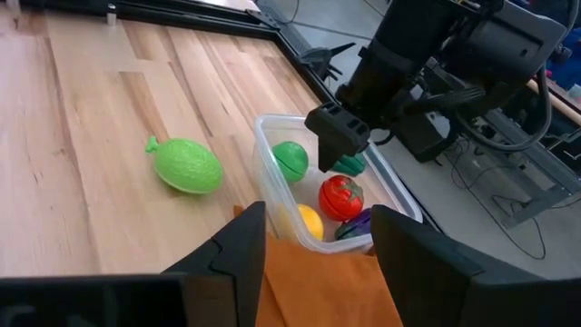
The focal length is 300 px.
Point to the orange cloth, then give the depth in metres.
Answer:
(317, 282), 0.239 metres

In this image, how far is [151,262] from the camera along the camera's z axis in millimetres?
250

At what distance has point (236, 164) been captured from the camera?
0.362 meters

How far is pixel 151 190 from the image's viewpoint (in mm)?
292

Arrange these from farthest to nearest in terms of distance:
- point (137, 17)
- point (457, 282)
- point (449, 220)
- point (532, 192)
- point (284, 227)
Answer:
point (532, 192) → point (449, 220) → point (137, 17) → point (284, 227) → point (457, 282)

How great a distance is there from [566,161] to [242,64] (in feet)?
9.617

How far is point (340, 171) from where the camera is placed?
37.1cm

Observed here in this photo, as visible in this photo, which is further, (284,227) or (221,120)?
(221,120)

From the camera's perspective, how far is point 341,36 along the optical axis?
3469mm

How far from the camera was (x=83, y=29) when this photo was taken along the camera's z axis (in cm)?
40.2

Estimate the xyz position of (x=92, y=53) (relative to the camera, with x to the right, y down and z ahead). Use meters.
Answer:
(-0.255, -0.147, 0.380)

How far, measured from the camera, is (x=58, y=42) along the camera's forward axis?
1.204 ft

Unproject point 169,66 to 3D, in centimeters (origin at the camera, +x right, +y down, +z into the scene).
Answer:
(-17.4, -14.6, 42.9)

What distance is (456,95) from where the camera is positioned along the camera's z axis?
258mm

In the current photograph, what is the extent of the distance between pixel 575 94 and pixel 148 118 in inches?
112.44

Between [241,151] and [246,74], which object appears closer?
[241,151]

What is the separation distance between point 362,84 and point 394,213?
22.0 centimetres

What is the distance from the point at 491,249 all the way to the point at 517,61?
2414mm

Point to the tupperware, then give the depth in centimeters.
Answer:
[271,123], 33.9 centimeters
